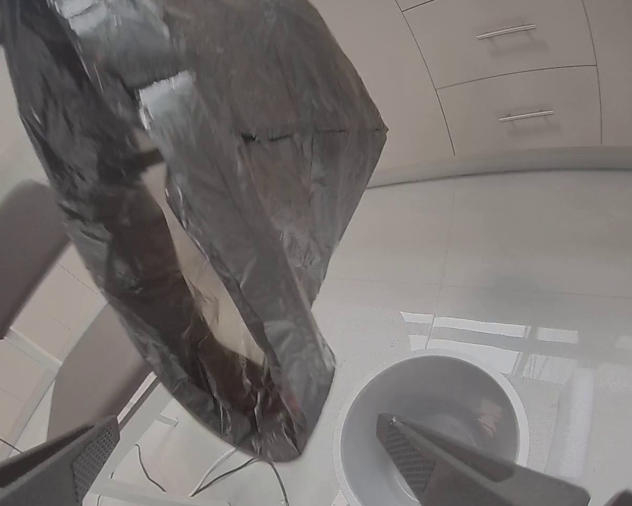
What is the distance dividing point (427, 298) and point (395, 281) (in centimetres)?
10.8

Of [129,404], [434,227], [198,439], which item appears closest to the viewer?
[129,404]

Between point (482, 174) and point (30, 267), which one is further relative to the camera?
point (482, 174)

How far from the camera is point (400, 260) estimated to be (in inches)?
32.11

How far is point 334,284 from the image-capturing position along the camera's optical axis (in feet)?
2.846

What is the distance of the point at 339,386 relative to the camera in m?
0.617

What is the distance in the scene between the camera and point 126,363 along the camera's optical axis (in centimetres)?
28.3

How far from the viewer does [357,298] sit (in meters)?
0.790

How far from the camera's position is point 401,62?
2.227ft

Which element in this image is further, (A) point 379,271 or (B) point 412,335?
(A) point 379,271

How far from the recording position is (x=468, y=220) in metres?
0.795

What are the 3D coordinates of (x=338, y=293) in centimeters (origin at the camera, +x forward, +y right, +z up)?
(83.3, 7.1, -12.2)

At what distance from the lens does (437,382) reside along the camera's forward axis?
36.9 cm

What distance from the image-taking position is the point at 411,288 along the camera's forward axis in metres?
0.731

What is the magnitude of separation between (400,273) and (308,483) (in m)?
0.578

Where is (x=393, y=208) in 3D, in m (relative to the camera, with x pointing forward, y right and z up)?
(0.989, 0.277, 0.158)

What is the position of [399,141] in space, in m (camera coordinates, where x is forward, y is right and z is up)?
(0.876, 0.278, 0.358)

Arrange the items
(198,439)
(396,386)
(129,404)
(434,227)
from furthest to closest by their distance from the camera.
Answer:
(434,227), (198,439), (396,386), (129,404)

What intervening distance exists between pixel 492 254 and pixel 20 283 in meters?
1.145

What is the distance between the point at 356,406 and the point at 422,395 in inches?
5.01

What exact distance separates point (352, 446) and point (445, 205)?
0.778 m

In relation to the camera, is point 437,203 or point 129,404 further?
point 437,203

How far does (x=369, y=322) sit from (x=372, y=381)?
1.199ft
